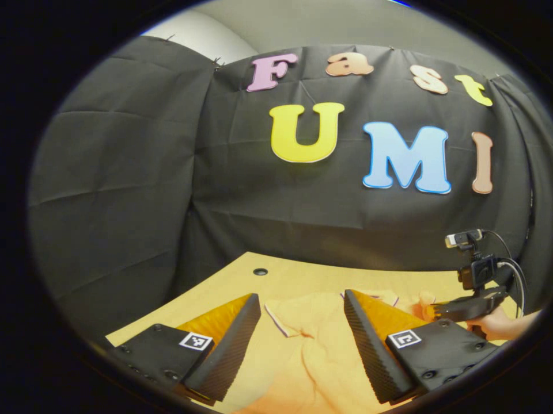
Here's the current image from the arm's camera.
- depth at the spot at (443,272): 20 inches
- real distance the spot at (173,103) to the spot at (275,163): 32 inches
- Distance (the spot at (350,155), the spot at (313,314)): 27 inches
